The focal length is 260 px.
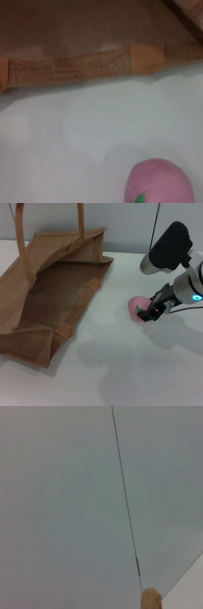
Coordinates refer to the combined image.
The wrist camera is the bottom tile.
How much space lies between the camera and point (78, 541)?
1.298ft

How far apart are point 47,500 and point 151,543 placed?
287 millimetres

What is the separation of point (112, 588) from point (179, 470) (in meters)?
0.29

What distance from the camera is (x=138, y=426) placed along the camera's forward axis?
457mm

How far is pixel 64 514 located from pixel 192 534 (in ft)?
1.42

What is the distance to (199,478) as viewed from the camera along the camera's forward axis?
65.7cm

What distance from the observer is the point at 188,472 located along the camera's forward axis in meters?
0.61

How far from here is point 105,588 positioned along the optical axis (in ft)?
1.51

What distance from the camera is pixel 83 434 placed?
370 millimetres

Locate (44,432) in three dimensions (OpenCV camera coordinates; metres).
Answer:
(-0.071, -0.094, 0.324)

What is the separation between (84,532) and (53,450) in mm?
136

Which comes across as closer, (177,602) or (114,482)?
(114,482)

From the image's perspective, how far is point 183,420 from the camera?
21.93 inches

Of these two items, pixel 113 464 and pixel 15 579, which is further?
pixel 113 464

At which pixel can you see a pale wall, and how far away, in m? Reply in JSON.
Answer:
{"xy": [41, 490], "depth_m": 0.333}

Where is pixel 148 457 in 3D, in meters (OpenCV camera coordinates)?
(0.088, -0.094, 0.493)

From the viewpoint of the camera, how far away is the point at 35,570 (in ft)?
1.13

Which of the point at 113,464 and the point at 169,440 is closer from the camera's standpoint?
the point at 113,464
